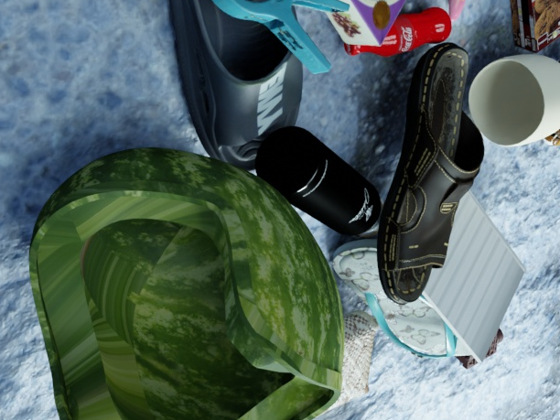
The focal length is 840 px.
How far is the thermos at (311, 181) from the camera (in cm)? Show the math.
Edges: (264, 138), (373, 228)
True size parallel to the image plane ≈ 13.6 cm
Apparent size = √((373 - 264)² + (228 - 138)²) = 141 px
Distance from the camera = focal length · true size / apparent size = 840 · 13.6 / 141 = 81.0 cm
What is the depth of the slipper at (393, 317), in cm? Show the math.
Edges: (344, 243), (441, 356)
True size parallel to the image plane ≈ 17.1 cm
Apparent size = √((441 - 344)² + (356 - 243)²) = 149 px
Distance from the camera = focal length · true size / apparent size = 840 · 17.1 / 149 = 96.4 cm
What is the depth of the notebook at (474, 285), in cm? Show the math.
Edges: (470, 191), (480, 359)
True size parallel to the image plane ≈ 19.0 cm
Apparent size = √((480 - 470)² + (359 - 191)²) = 168 px
Distance from the camera = focal length · true size / apparent size = 840 · 19.0 / 168 = 95.0 cm
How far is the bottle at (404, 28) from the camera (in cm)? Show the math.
Edges: (345, 49), (450, 18)
True size parallel to the image plane ≈ 10.7 cm
Apparent size = √((450 - 345)² + (49 - 18)²) = 109 px
Distance from the camera = focal length · true size / apparent size = 840 · 10.7 / 109 = 82.5 cm
